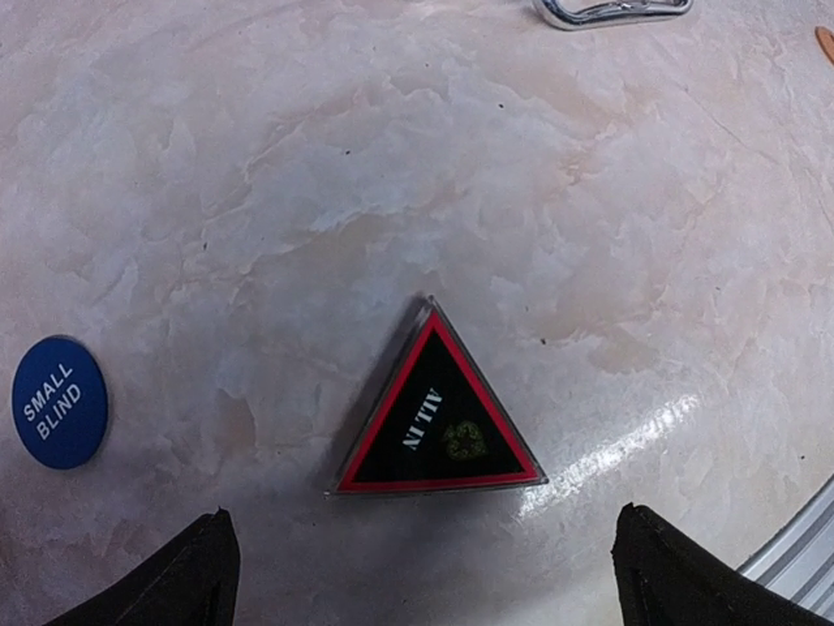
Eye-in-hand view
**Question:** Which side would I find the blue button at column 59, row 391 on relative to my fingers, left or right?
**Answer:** left

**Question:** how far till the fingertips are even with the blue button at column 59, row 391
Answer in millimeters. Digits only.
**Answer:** 42

